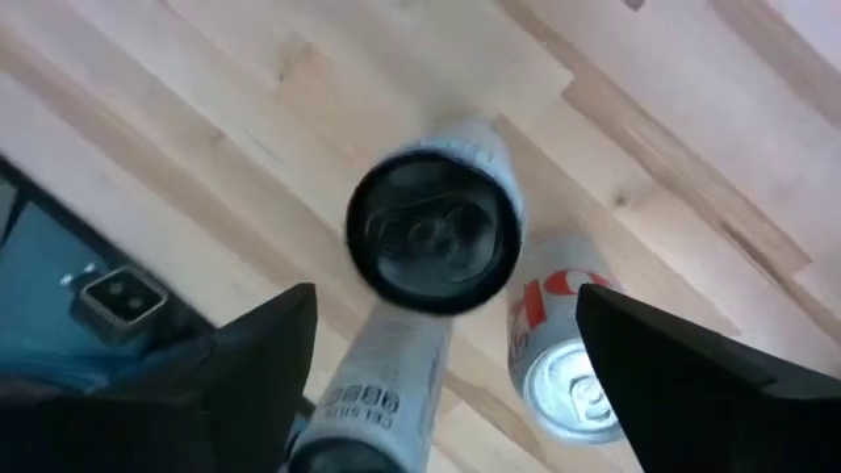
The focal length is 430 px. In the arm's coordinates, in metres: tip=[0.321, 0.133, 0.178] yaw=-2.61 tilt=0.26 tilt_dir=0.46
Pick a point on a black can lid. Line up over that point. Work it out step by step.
Black can lid: at (434, 230)
Spot straight below the gripper: (472, 267)
Error right in the picture ≈ -0.012 m
Error up in the picture ≈ 0.011 m
Picture right, in the arm's axes = (cos(yaw), sin(yaw)) = (cos(-2.61), sin(-2.61)) = (-0.862, -0.507)
Picture up, in the arm's axes = (-sin(yaw), cos(yaw)) = (0.507, -0.862)
Move = error right × picture right + error up × picture up = -0.012 × (-0.862, -0.507) + 0.011 × (0.507, -0.862) = (0.016, -0.003) m
Goal = tip + move = (0.321, 0.133) + (0.016, -0.003) = (0.337, 0.130) m
Distance to move = √(0.016² + (-0.003)²) = 0.016 m
Lined up already (within 0.02 m)? 0.016 < 0.02, so yes
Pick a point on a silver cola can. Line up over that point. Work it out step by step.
Silver cola can: at (365, 434)
Spot straight below the gripper: (472, 267)
Error right in the picture ≈ -0.038 m
Error up in the picture ≈ -0.077 m
Picture right, in the arm's axes = (cos(yaw), sin(yaw)) = (cos(-2.61), sin(-2.61)) = (-0.862, -0.507)
Picture up, in the arm's axes = (-sin(yaw), cos(yaw)) = (0.507, -0.862)
Move = error right × picture right + error up × picture up = -0.038 × (-0.862, -0.507) + (-0.077) × (0.507, -0.862) = (-0.006, 0.086) m
Goal = tip + move = (0.321, 0.133) + (-0.006, 0.086) = (0.315, 0.219) m
Distance to move = √((-0.006)² + 0.086²) = 0.086 m
Lined up already (within 0.02 m)? 0.086 ≥ 0.02, so no
